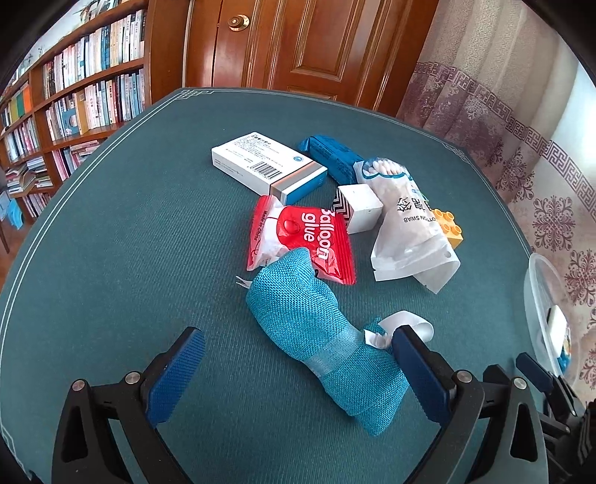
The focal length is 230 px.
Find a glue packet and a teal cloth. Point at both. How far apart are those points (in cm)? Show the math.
Glue packet: pixel (280, 229), depth ≈ 14.7 cm
Teal cloth: pixel (294, 308), depth ≈ 10.7 cm
Difference across the image ≈ 4.4 cm
Depth difference = 14.7 − 10.7 = 4.0 cm
Distance = √(difference across the image² + depth difference²) = √(4.4² + 4.0²) = 5.9 cm
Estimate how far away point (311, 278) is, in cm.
11.5
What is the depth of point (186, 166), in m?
0.208
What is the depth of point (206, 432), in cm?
9.1
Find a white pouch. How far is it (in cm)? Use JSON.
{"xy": [410, 246], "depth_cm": 15.1}
